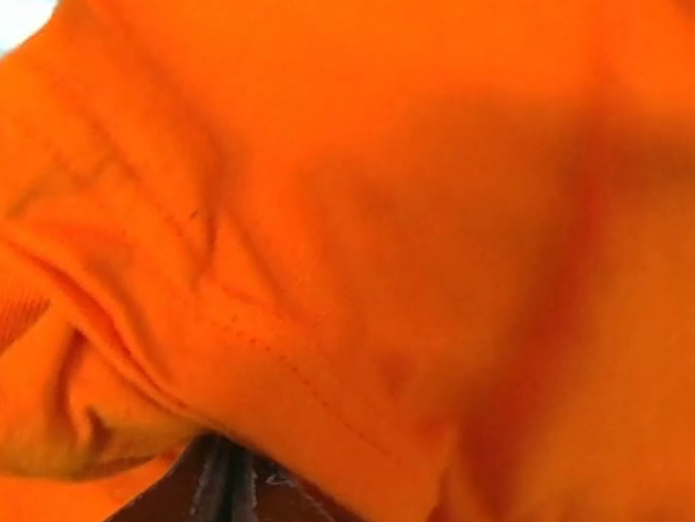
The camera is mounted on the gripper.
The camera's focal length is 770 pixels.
[request] how far is it point [575, 60] to point [154, 278]
1: 3.1 inches
2: 1.6 inches
3: 0.8 inches
4: 5.9 inches
[reply] 1
[request] What's the depth to point [514, 282]?
1: 8.5 inches
2: 3.5 inches
3: 5.4 inches
[reply] 3
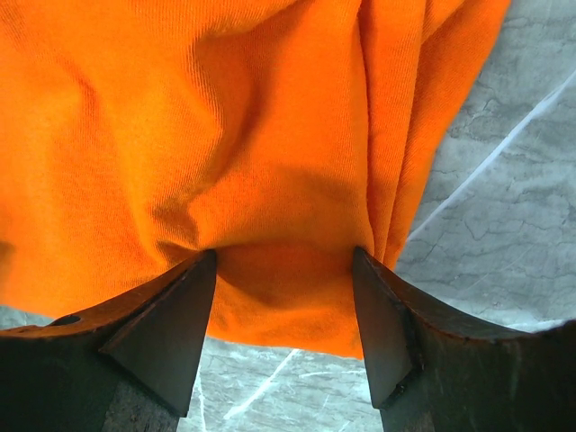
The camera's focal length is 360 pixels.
[request] how far is it point [409, 209] to point [432, 379]
1: 1.7 inches
2: 3.2 inches
[reply] 2
[request] What's the depth to point [505, 157]?
1: 4.8 inches
2: 3.4 inches
[reply] 1
